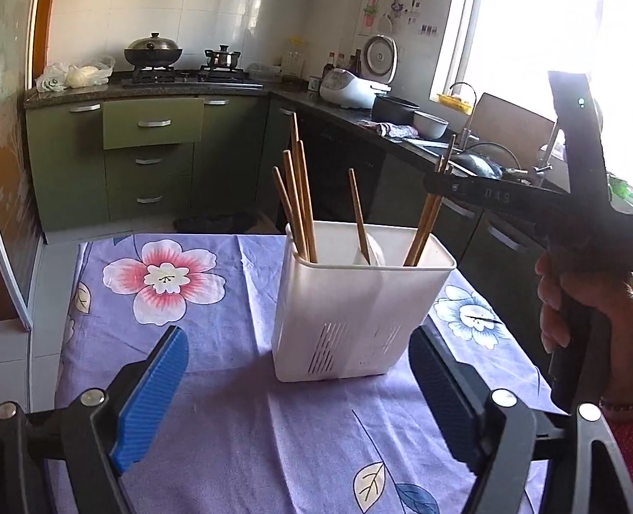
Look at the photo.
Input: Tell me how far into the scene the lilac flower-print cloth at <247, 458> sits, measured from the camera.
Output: It's roughly 244 millimetres from the lens.
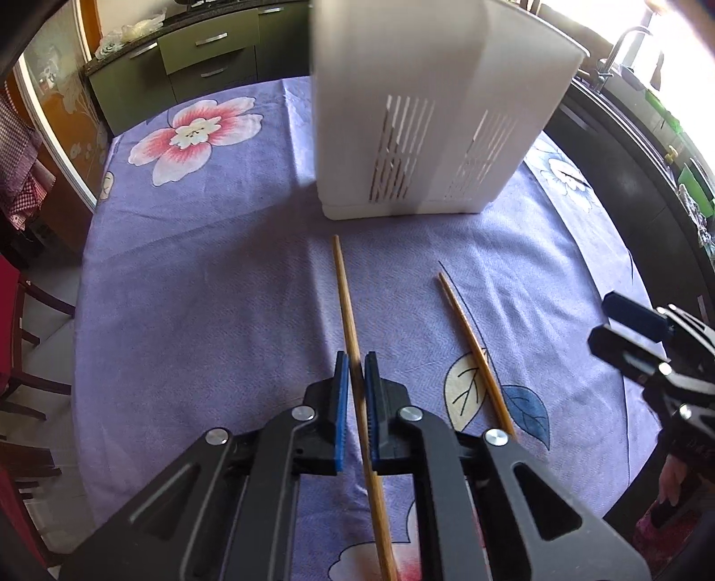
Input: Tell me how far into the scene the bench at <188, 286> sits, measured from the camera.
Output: It's roughly 154 millimetres from the lens.
